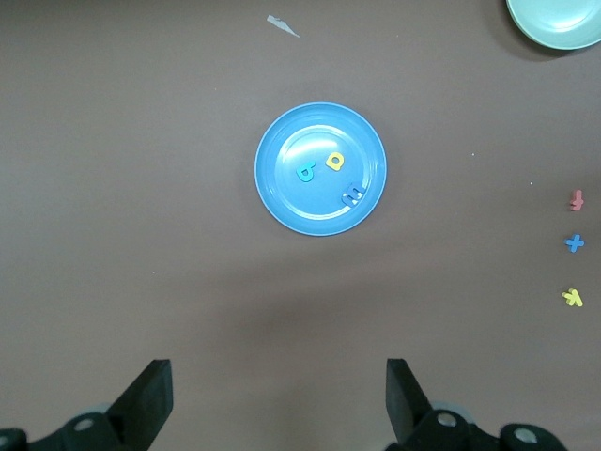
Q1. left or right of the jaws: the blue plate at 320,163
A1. right

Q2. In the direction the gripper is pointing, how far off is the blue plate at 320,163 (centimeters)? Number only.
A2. 40.8

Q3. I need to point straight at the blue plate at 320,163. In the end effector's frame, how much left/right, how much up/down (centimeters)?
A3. right by 3.6, then up by 12.8

